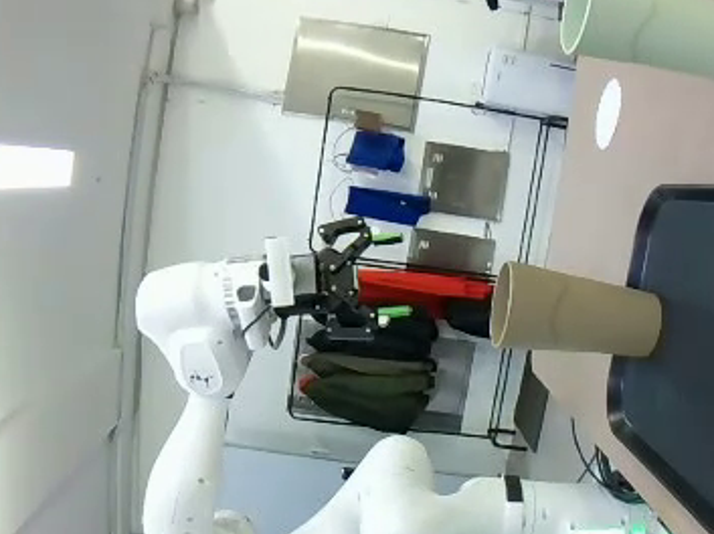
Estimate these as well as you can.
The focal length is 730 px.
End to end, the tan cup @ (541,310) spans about 17.0 cm.
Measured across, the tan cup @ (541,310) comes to 7.0 cm.
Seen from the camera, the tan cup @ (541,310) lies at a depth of 66.8 cm.
